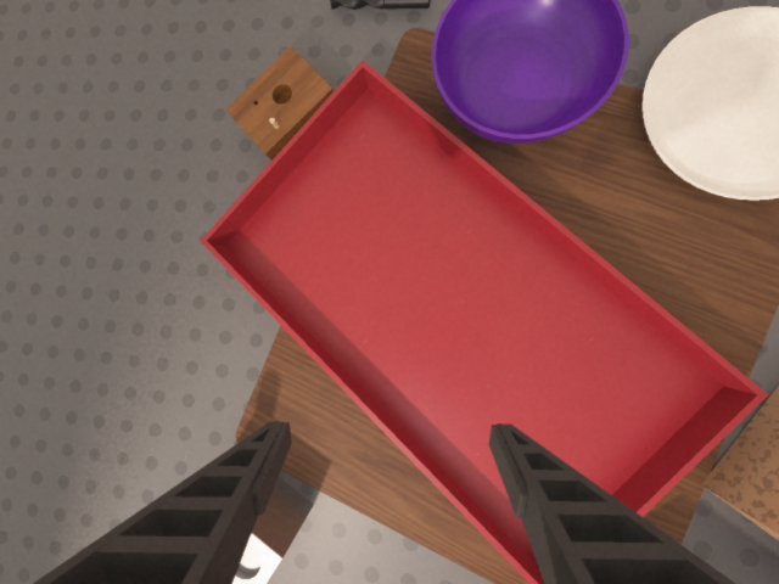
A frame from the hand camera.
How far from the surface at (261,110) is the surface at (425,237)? Approximately 17.3 cm
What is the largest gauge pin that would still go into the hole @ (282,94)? Approximately 1.7 cm
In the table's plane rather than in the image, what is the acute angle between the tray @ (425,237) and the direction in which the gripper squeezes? Approximately 43°
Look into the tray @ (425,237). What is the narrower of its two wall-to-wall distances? Approximately 18.8 cm
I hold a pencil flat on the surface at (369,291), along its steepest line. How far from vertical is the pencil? Approximately 90°
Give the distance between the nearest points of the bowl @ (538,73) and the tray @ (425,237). Approximately 0.9 cm
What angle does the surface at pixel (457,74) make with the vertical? Approximately 53°
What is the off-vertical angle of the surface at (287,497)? Approximately 0°
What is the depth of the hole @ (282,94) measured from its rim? Approximately 1.0 cm
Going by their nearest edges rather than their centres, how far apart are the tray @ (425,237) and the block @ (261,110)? Approximately 0.4 cm
